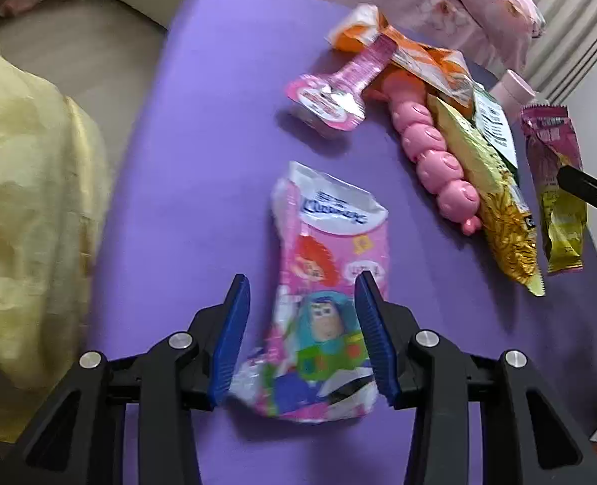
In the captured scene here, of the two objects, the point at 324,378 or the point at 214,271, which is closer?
the point at 324,378

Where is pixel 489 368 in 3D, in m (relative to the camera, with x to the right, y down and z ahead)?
(0.053, 0.037, 0.070)

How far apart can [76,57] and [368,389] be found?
128.5 cm

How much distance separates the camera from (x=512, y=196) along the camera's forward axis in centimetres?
16.5

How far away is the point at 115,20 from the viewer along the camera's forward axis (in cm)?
89.9

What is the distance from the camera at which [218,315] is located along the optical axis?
0.294 ft

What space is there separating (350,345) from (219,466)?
2.88 inches

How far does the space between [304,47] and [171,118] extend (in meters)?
0.156

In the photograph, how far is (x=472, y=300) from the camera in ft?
0.558

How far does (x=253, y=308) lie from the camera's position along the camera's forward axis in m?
0.129

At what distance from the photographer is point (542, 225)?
18.3 centimetres

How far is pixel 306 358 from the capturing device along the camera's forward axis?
0.111 m

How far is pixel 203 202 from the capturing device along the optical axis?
0.144m

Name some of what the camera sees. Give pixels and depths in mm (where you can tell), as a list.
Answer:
- pink spoon pack (334, 94): 182 mm
- open yellow trash bag (28, 169)
- pink bead toy (434, 149): 191 mm
- pink cartoon wrapper (329, 270): 130 mm
- purple table (203, 99): 176 mm

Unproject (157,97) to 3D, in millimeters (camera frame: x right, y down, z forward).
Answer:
(-91, -91, 167)

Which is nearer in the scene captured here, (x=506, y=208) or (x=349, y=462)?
(x=349, y=462)

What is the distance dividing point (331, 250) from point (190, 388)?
86 millimetres

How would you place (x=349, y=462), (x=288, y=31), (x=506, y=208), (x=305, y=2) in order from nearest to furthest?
(x=349, y=462)
(x=506, y=208)
(x=288, y=31)
(x=305, y=2)
